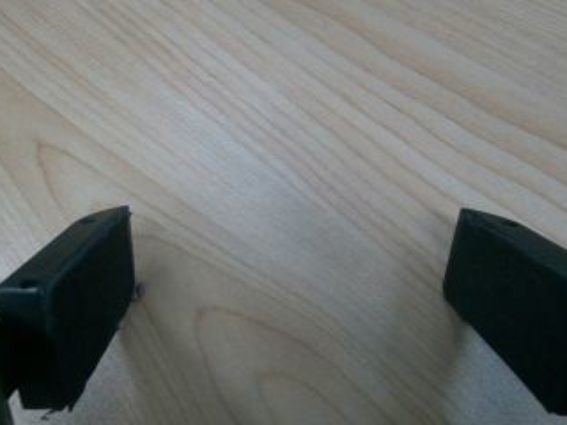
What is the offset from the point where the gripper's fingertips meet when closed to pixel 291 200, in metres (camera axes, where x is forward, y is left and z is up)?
(0.001, -0.003, 0.010)

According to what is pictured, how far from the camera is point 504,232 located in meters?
0.077

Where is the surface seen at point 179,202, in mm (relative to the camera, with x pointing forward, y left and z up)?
(111, 31, 3)

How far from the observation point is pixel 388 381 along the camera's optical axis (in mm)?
93

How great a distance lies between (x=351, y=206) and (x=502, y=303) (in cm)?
4.8

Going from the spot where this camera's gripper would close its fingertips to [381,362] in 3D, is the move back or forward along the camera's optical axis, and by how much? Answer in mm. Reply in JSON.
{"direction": "back", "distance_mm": 17}

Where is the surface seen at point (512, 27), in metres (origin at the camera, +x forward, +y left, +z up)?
(0.156, -0.088, 0.072)

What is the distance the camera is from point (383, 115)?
5.17 inches

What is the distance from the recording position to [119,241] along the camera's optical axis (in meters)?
0.079

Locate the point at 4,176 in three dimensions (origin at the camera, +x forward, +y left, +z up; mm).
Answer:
(111, 86, 11)

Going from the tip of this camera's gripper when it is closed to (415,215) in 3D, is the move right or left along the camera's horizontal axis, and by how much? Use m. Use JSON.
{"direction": "right", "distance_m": 0.039}

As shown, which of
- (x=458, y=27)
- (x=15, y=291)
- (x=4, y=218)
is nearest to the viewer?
(x=15, y=291)

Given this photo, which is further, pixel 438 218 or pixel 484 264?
pixel 438 218

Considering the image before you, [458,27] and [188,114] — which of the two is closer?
[188,114]

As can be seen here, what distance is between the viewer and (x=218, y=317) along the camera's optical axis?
3.81 inches

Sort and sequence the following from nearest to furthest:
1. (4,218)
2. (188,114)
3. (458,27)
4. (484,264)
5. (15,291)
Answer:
(15,291) → (484,264) → (4,218) → (188,114) → (458,27)

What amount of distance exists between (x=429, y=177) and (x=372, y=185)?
18 mm

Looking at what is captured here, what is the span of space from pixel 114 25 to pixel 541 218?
16.2 cm

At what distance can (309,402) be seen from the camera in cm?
9.0

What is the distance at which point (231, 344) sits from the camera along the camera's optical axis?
94 millimetres

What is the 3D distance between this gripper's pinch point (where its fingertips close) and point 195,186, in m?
0.029

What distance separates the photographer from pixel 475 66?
0.145 meters

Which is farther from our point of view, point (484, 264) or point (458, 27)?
point (458, 27)

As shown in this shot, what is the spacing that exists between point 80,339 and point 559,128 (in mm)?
152

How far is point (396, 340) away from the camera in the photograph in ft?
0.321

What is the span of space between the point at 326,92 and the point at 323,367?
0.089 meters

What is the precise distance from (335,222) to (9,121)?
0.111m
